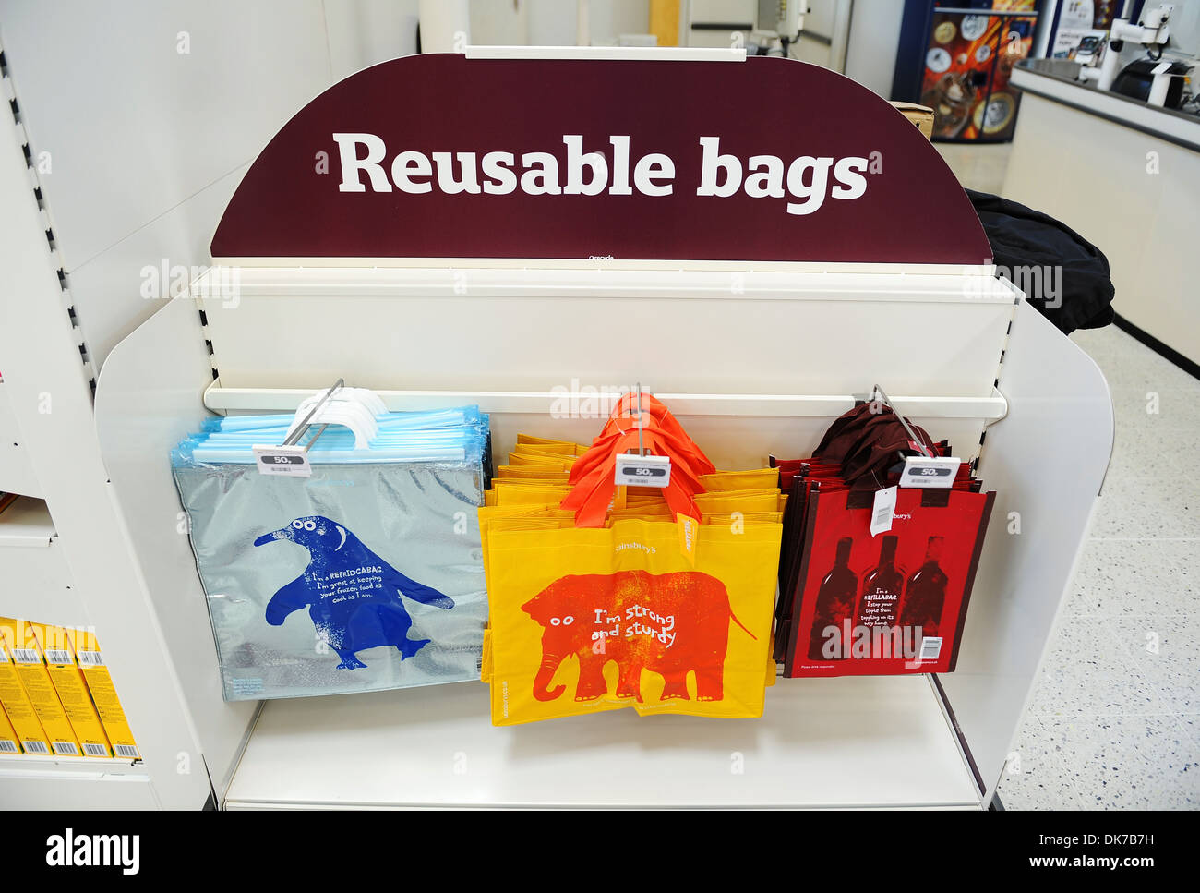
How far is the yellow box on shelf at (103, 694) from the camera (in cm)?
163.7
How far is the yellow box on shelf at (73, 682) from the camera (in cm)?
164.0
